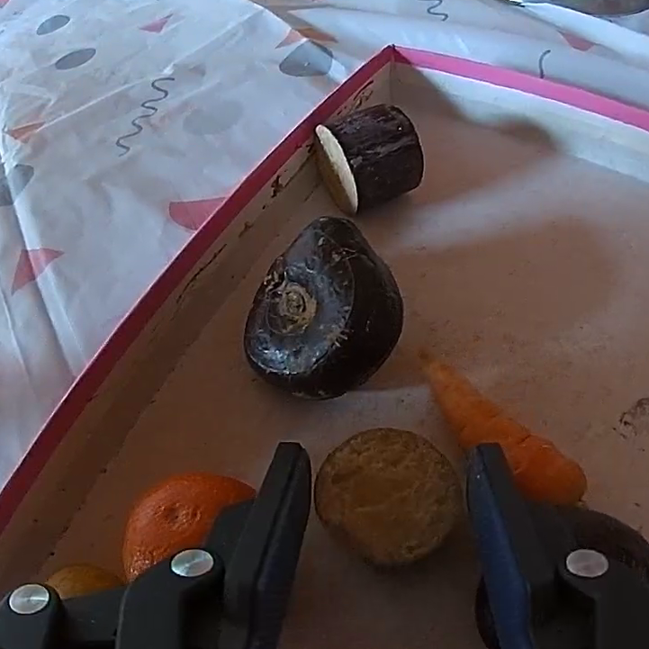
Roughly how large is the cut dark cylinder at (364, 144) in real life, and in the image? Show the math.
True size: about 3.3 cm
Endpoints: (352, 113), (387, 200)
Size in pixels = sqrt((387 - 352)^2 + (200 - 113)^2) = 94 px
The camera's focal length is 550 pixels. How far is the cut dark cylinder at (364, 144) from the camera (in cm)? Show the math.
Depth = focal length * true size / size in pixels = 550 * 3.3 / 94 = 19.3 cm
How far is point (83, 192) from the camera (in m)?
0.222
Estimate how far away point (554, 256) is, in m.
0.189
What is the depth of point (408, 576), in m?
0.130
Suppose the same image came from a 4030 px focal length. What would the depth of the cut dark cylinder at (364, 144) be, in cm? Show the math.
Depth = focal length * true size / size in pixels = 4030 * 3.3 / 94 = 141.5 cm
